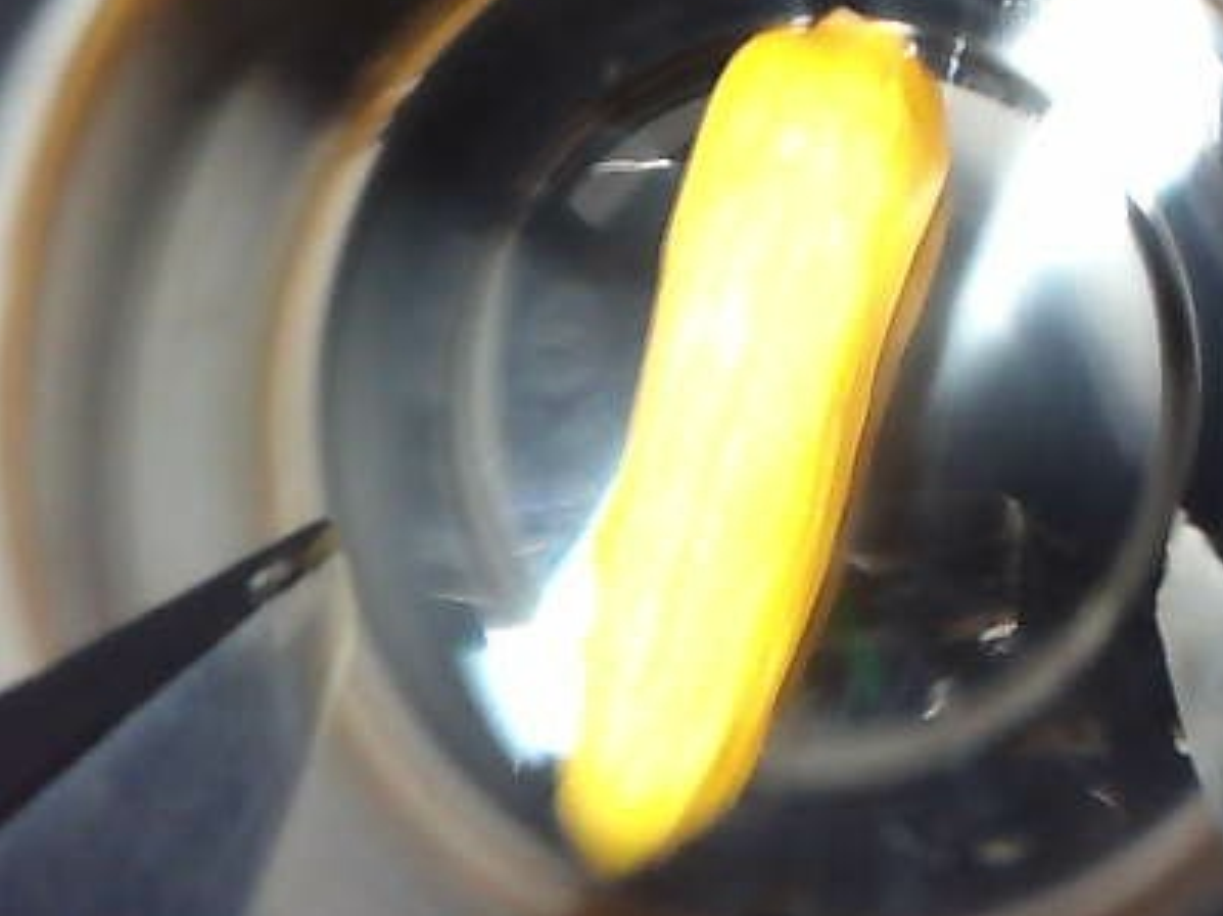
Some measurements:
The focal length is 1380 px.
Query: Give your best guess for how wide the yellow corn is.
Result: Approximately 34 mm
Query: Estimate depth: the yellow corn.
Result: Approximately 198 mm
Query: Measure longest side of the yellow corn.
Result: Approximately 133 mm
